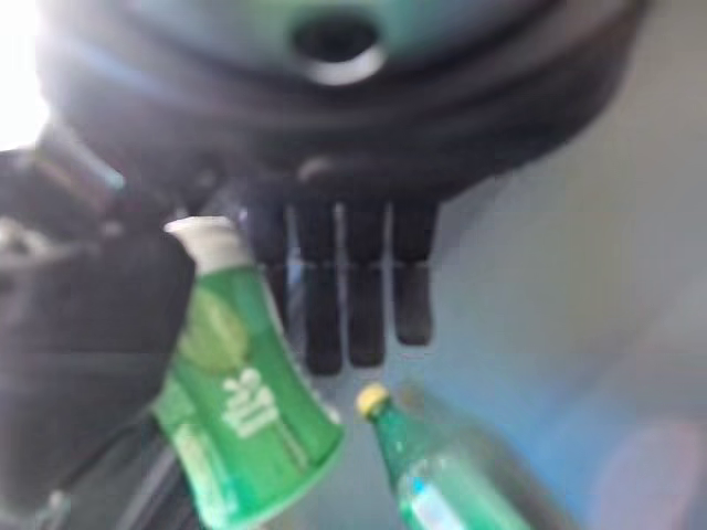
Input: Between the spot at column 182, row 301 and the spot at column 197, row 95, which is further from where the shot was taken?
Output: the spot at column 182, row 301
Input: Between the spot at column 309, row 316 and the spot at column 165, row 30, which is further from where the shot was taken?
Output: the spot at column 309, row 316
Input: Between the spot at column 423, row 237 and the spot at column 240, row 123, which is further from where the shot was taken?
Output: the spot at column 423, row 237
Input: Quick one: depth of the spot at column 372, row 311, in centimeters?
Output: 11.7 centimeters
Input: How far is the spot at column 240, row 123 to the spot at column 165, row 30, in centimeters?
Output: 1.4 centimeters
